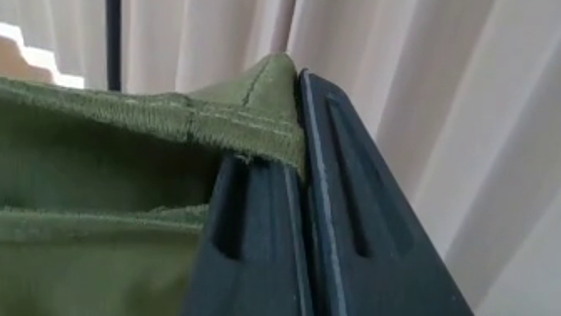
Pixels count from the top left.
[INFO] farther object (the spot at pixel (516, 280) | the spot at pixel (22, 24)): spot at pixel (22, 24)
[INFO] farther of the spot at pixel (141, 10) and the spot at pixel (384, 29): spot at pixel (141, 10)
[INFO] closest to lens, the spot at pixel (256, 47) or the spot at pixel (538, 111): spot at pixel (538, 111)
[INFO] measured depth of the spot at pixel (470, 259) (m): 0.952
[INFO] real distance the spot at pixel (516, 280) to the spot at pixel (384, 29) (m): 0.463
